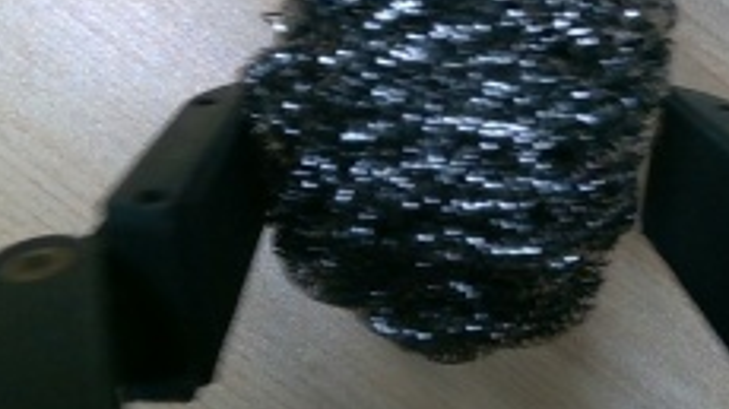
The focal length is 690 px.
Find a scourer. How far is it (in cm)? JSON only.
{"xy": [458, 84], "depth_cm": 6.4}
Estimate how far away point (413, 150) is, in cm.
6.6
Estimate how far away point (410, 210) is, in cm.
6.7
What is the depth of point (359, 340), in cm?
12.4
